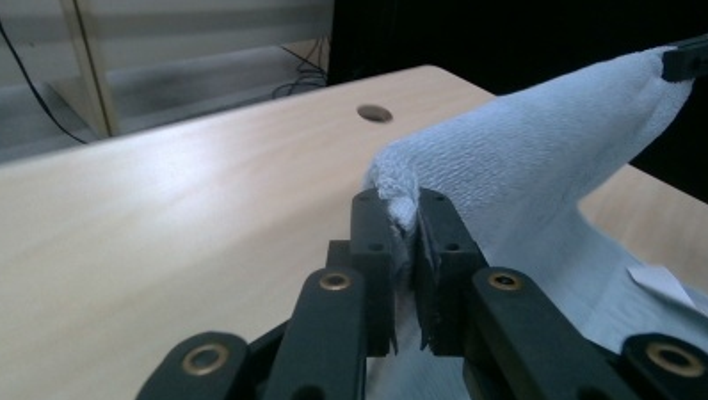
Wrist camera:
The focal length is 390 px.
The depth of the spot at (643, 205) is 46.6 centimeters.
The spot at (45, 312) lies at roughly 24.5 centimeters from the camera.
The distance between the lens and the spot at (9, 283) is 25.5 centimeters.
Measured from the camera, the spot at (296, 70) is 212.0 centimeters away.
